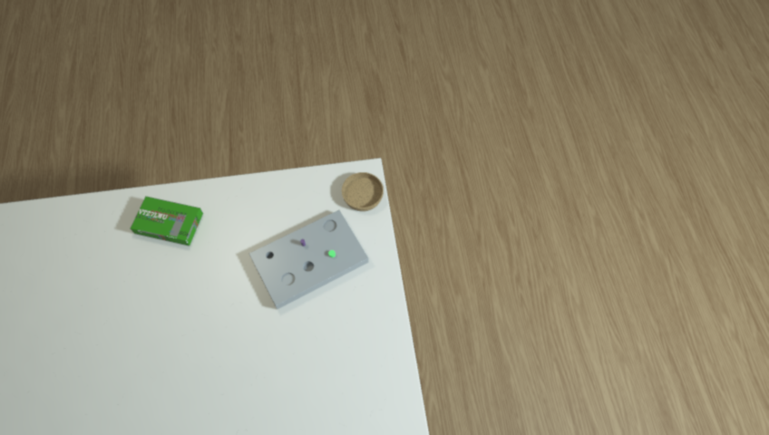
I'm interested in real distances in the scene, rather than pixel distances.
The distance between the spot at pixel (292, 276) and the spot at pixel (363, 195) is 20 cm.
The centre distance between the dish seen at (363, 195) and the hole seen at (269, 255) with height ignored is 20 cm.
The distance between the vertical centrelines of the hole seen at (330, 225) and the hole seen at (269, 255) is 12 cm.
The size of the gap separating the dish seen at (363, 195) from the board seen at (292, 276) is 2 cm.
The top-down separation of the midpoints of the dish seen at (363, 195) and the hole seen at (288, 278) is 21 cm.
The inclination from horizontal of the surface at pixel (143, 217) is 0 degrees.
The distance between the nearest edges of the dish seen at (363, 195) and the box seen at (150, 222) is 25 cm.
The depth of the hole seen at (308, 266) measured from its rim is 1 cm.
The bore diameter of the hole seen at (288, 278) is 2 cm.
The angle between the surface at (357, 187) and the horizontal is 0 degrees.
